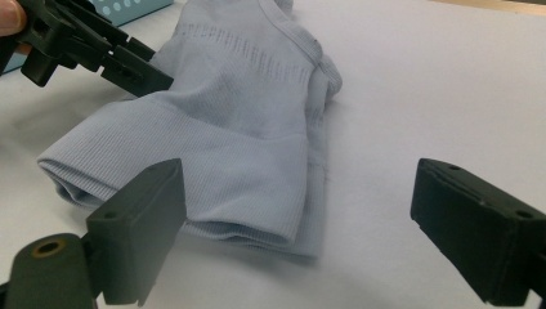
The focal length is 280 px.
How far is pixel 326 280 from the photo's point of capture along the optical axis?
0.431ft

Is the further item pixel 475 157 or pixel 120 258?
pixel 475 157

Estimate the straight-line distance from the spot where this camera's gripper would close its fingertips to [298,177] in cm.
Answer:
2.7

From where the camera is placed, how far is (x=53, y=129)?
0.22 m

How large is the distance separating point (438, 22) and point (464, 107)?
0.15 metres

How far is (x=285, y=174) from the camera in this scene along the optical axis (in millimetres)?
142

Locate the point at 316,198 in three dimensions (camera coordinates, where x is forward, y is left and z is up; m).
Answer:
(0.158, -0.025, -0.025)

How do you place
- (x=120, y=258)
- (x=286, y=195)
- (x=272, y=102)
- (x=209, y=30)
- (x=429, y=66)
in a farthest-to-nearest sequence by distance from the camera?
(x=429, y=66) > (x=209, y=30) > (x=272, y=102) > (x=286, y=195) > (x=120, y=258)

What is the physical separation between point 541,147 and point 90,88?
0.36 meters

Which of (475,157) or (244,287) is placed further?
(475,157)

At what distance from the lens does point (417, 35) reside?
11.43 inches

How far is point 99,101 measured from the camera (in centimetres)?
24.7

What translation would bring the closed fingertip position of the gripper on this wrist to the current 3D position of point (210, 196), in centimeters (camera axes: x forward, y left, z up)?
(2.4, 3.9, -1.4)

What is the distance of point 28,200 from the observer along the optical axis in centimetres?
17.7

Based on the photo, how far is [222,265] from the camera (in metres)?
0.14

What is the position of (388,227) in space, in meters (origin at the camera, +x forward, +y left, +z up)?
(0.147, -0.061, -0.039)

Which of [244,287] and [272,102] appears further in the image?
[272,102]

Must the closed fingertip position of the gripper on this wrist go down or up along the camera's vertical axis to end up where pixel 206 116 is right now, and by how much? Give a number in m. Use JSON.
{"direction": "up", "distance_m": 0.030}

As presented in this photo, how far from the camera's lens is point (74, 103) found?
0.25m

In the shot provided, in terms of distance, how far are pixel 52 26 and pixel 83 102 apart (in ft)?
0.30

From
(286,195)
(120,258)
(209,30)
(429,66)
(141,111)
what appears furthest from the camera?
(429,66)

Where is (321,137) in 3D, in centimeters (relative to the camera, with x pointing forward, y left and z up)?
(18.4, -3.2, 1.1)

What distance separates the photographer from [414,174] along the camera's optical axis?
0.554ft

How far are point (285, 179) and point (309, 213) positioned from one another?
0.03 meters

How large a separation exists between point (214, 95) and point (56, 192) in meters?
0.12

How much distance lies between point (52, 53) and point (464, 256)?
231mm

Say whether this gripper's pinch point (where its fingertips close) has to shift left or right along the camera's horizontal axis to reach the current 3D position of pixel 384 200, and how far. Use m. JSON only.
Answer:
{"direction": "right", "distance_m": 0.054}
